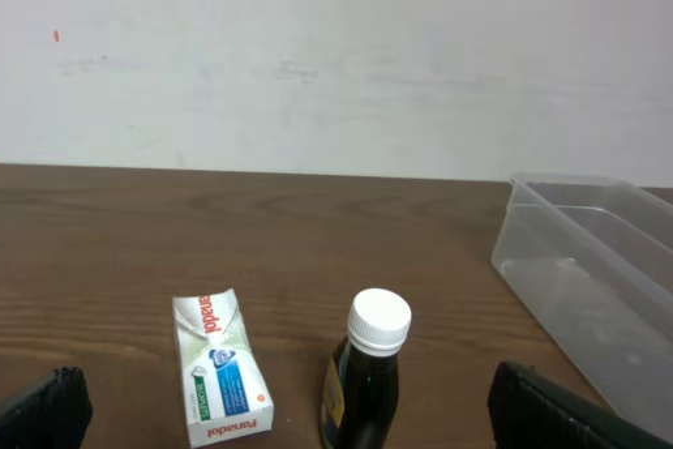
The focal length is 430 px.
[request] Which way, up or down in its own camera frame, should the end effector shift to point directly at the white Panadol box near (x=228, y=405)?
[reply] Down
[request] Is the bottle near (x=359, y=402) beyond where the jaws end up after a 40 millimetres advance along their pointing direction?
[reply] Yes
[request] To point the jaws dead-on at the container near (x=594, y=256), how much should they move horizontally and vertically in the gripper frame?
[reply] 235 millimetres right, then 79 millimetres down
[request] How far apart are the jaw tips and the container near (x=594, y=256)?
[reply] Approximately 321 millimetres
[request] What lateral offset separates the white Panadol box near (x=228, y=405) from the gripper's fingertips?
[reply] 29 millimetres left
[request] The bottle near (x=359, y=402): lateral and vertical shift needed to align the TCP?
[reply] 42 millimetres right, then 103 millimetres down
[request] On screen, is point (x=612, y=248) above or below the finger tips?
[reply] Above
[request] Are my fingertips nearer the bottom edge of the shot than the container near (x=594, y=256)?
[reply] Yes
